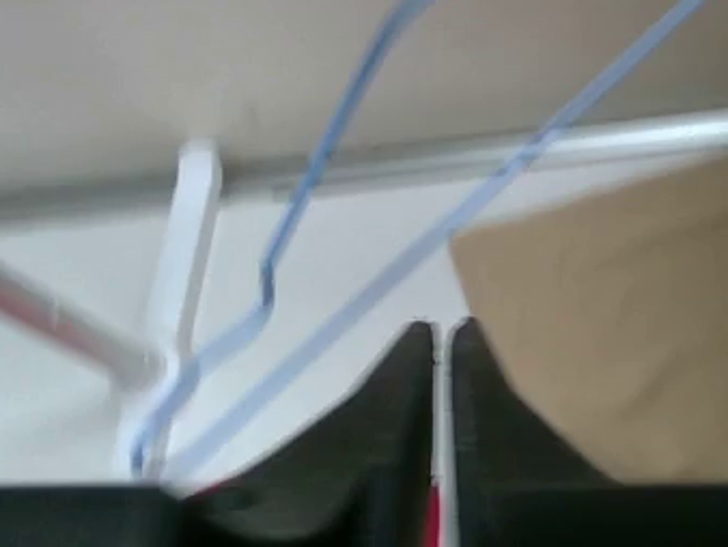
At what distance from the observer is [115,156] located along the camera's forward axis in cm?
72.1

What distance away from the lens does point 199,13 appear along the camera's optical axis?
22.23 inches

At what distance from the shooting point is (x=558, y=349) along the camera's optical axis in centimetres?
55.3

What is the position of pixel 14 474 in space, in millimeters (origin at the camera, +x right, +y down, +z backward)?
(-250, 144, -657)

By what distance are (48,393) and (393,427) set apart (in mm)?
631

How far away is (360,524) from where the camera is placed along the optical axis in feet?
0.222

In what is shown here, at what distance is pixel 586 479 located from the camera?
79mm

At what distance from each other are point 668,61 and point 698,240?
0.423 feet

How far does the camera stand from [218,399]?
0.629 m

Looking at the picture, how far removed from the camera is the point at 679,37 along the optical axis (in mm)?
549

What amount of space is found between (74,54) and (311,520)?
600 mm

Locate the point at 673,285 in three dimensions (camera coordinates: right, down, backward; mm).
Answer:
(205, 8, -547)

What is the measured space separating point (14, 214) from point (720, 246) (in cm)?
57.7

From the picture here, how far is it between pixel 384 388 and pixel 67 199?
69.3 centimetres

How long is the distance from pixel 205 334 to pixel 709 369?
0.360 metres

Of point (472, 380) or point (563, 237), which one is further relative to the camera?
point (563, 237)

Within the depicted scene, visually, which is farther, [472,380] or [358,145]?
[358,145]

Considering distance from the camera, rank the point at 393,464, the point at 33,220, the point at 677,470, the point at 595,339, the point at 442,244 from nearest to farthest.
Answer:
the point at 393,464
the point at 677,470
the point at 595,339
the point at 442,244
the point at 33,220

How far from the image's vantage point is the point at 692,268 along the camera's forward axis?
54.7 centimetres

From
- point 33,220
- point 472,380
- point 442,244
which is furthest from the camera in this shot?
point 33,220

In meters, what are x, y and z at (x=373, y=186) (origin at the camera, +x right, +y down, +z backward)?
(0.009, -0.068, -0.661)

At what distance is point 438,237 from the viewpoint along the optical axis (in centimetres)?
62.4

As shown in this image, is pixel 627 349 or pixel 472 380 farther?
pixel 627 349
